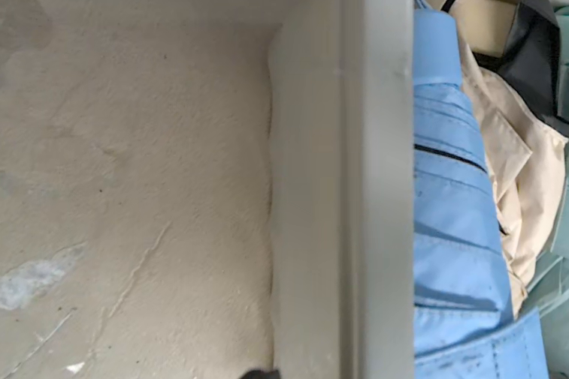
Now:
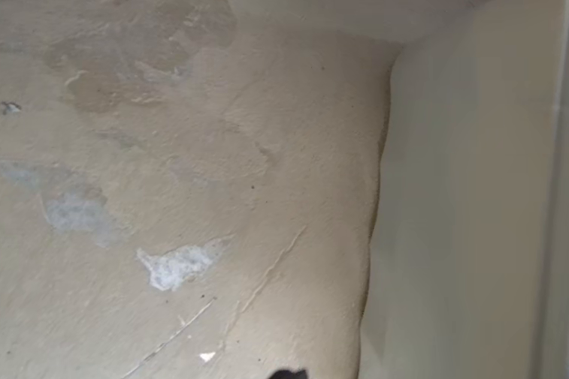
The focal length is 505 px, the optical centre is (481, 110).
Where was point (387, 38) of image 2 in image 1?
[237, 17]
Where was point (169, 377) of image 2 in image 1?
out of view
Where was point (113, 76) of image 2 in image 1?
out of view
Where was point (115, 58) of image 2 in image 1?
out of view
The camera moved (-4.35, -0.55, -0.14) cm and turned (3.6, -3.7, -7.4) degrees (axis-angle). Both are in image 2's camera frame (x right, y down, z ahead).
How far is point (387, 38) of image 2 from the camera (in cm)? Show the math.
Same point in image 1: (237, 17)
Lens distortion: small, but non-square pixels can throw off triangulation
Depth by eye ≈ 22.7 cm
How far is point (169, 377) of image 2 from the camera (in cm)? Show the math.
Same point in image 1: out of view, so can't triangulate
Depth by eye ≈ 17.9 cm
